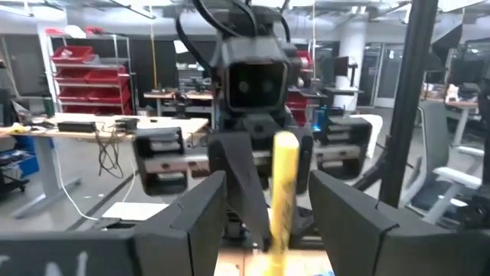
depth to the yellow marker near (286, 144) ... 10 cm
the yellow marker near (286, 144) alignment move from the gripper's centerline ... 1 cm right, then 2 cm up
